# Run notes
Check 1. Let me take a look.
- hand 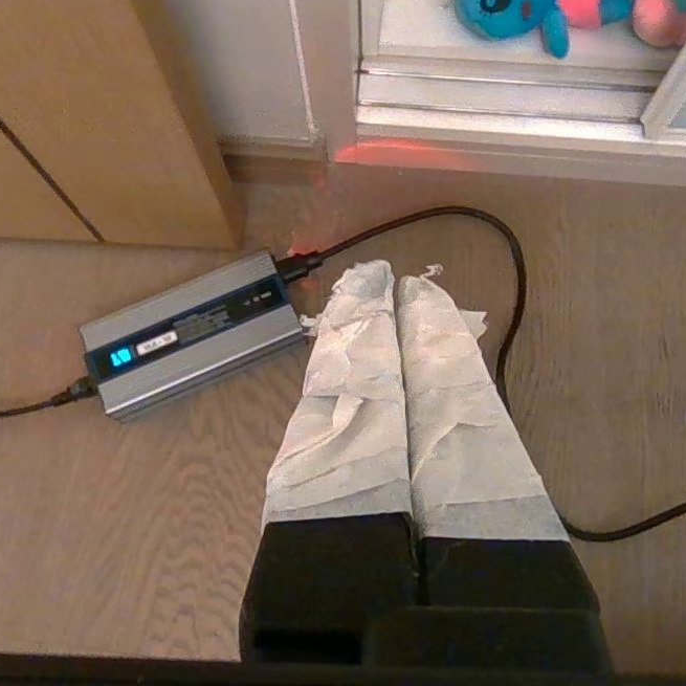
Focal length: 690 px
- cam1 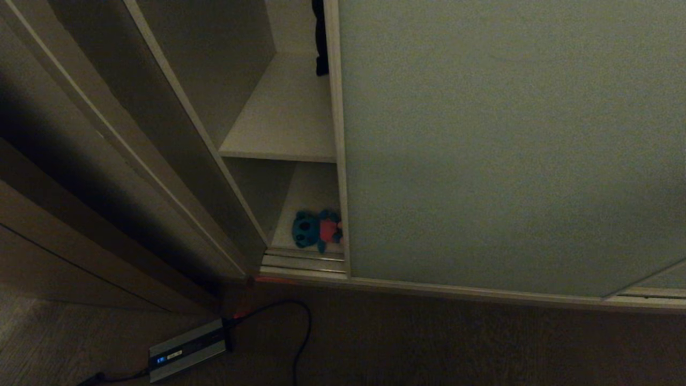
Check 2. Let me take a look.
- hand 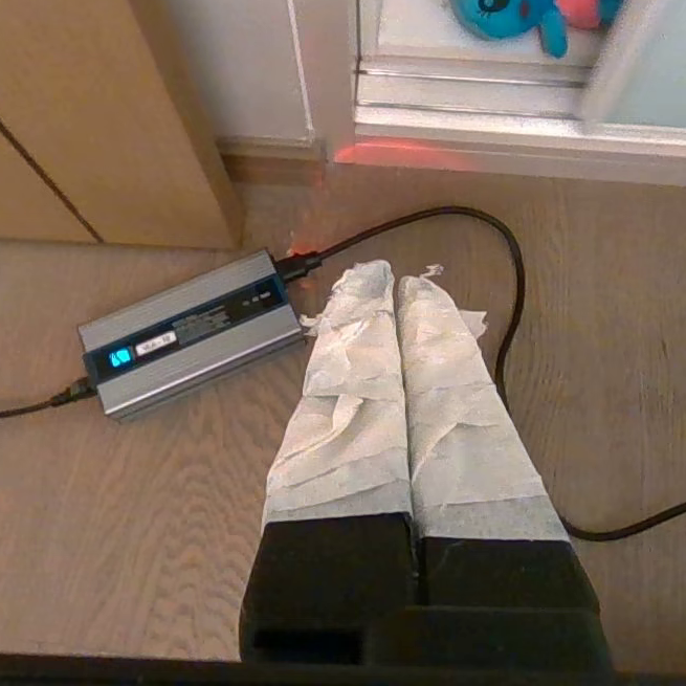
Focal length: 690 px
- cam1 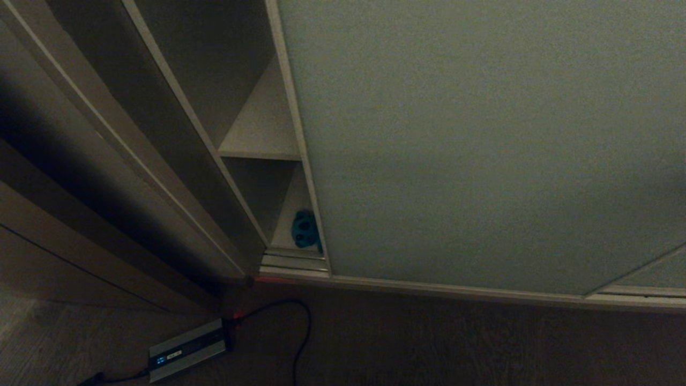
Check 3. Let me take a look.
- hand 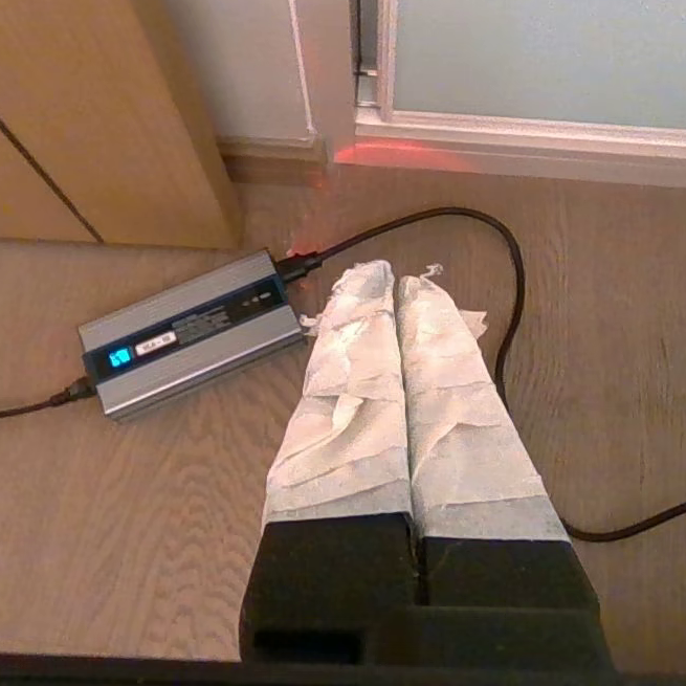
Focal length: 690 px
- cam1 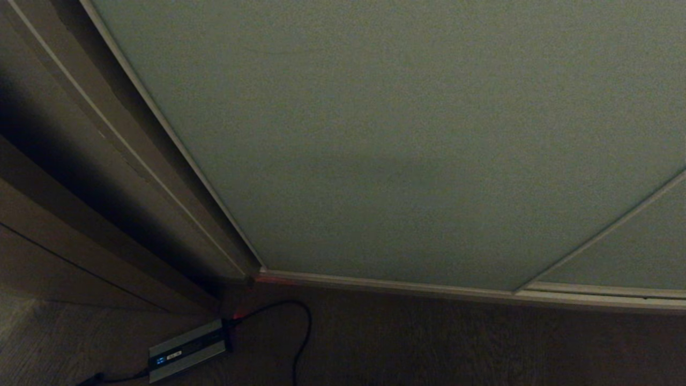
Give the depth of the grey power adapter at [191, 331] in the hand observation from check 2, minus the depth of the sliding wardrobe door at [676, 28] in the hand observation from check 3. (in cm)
12 cm
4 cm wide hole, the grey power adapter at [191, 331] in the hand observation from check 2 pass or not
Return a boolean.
false
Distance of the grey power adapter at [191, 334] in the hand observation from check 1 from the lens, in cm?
72 cm
